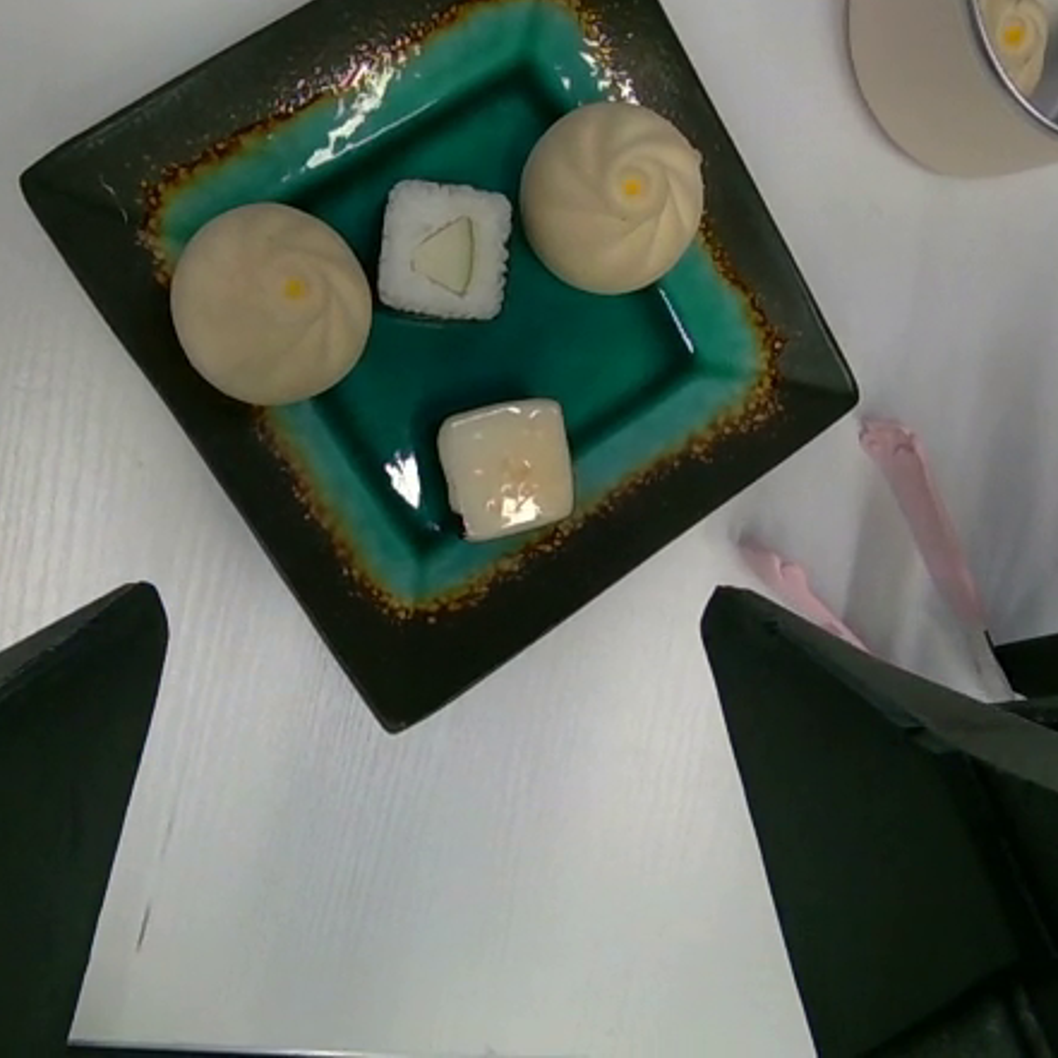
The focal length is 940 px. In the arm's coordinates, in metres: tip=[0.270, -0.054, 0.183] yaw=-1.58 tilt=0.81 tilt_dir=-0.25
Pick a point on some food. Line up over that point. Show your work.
Food: pixel (269, 289)
Going straight down, the gripper lands at: (324, 511)
Gap right in the image ≈ -0.019 m
Gap up in the image ≈ 0.065 m
Image right, in the arm's axes = (cos(yaw), sin(yaw)) = (cos(-1.58), sin(-1.58)) = (-0.009, -1.000)
Image up, in the arm's axes = (-sin(yaw), cos(yaw)) = (1.000, -0.009)
Move = gap right · image right + gap up · image up = -0.019 · (-0.009, -1.000) + 0.065 · (1.000, -0.009) = (0.065, 0.018) m
Target = tip + move = (0.270, -0.054) + (0.065, 0.018) = (0.335, -0.036) m
Distance to move = √(0.065² + 0.018²) = 0.067 m
Lined up before moving (within 0.02 m)? 0.067 ≥ 0.02, so no
